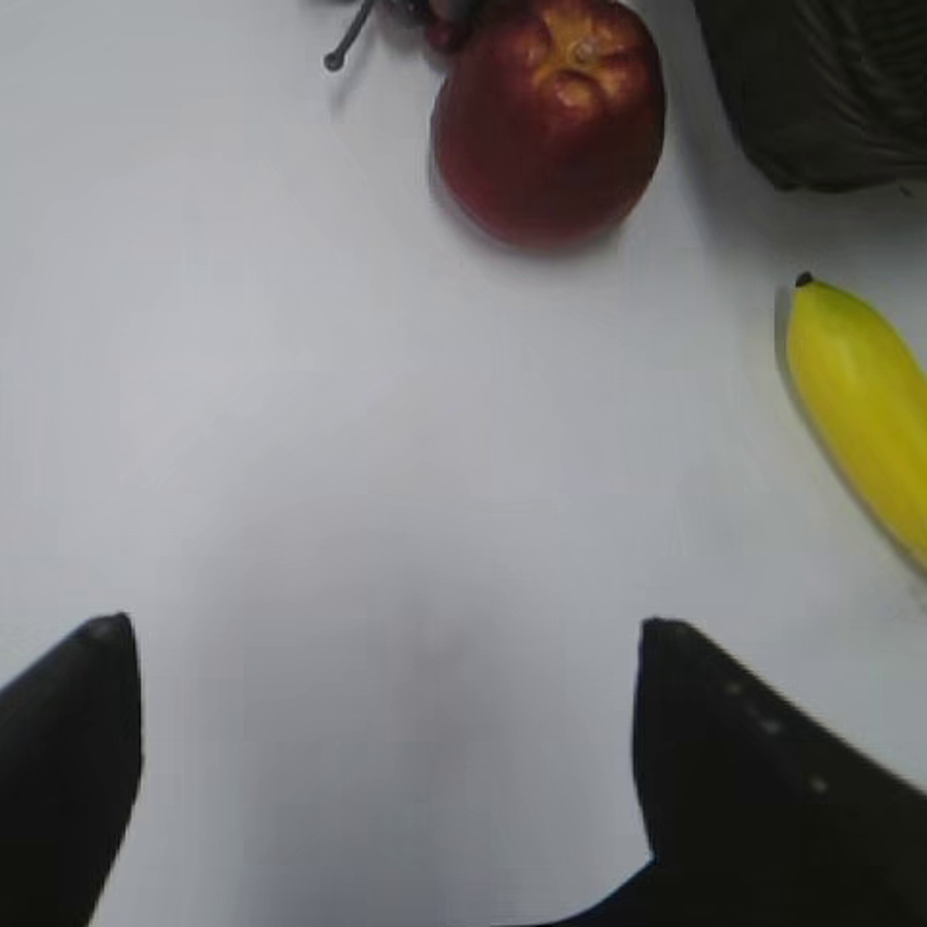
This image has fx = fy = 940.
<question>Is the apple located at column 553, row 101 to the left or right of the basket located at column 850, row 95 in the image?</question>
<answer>Left.</answer>
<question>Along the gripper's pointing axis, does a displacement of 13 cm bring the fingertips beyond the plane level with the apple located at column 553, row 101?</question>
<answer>No.</answer>
